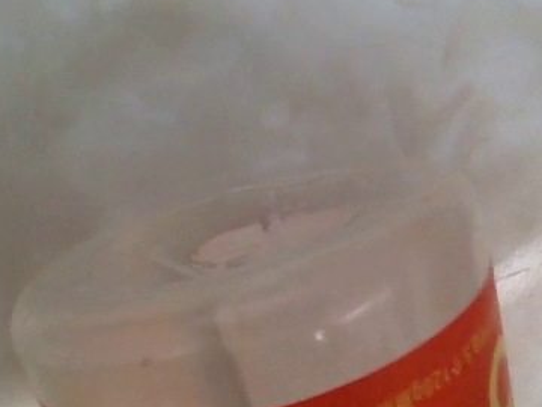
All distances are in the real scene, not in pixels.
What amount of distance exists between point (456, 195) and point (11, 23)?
85mm

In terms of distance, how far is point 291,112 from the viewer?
0.363 ft

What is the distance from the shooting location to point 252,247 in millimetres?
107

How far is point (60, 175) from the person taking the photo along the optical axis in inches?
4.16

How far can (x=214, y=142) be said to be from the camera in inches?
4.29

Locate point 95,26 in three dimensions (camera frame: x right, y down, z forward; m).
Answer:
(-0.029, -0.029, 0.104)

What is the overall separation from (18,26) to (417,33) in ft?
0.228

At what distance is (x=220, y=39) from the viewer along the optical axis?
0.108 metres

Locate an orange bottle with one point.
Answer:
[273, 354]

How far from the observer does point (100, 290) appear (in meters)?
0.103

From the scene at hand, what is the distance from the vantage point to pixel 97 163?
0.349 feet

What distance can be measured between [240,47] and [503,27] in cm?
5.1

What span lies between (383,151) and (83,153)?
0.178 ft

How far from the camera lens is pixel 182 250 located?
4.19 inches

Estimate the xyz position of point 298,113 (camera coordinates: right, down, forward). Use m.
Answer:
(0.005, -0.016, 0.111)
